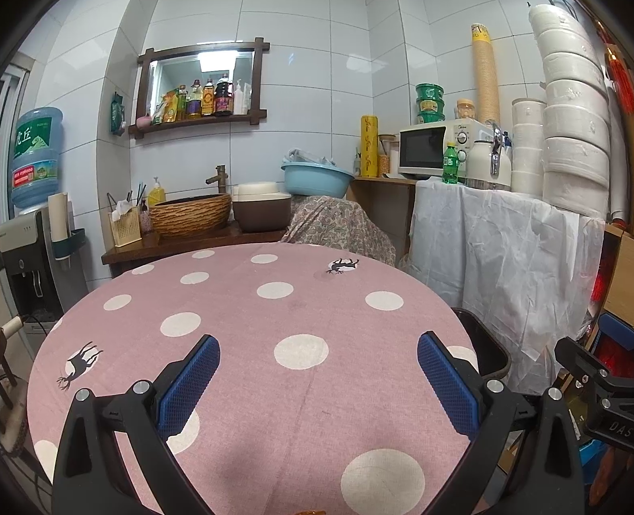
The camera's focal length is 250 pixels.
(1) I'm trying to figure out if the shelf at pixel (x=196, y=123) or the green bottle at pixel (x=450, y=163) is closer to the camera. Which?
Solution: The green bottle.
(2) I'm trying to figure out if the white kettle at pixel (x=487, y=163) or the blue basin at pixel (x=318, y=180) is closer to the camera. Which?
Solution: The white kettle.
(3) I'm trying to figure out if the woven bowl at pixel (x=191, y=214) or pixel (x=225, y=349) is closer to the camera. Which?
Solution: Pixel (x=225, y=349).
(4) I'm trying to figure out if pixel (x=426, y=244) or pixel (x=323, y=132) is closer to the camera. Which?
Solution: Pixel (x=426, y=244).
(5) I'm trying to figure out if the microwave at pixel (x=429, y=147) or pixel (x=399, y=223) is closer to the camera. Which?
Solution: The microwave at pixel (x=429, y=147).
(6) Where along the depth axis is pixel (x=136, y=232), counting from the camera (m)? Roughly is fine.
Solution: 0.89 meters.
